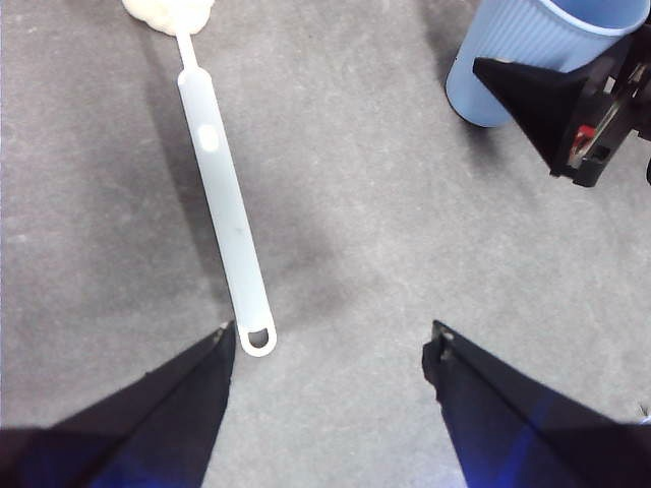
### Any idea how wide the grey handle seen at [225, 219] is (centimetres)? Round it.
2 centimetres

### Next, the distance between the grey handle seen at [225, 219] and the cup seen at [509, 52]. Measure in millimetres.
187 millimetres

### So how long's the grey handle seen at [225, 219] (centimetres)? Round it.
17 centimetres

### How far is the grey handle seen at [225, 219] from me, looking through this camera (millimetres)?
252 millimetres

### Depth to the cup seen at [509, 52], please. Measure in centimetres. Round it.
27 centimetres

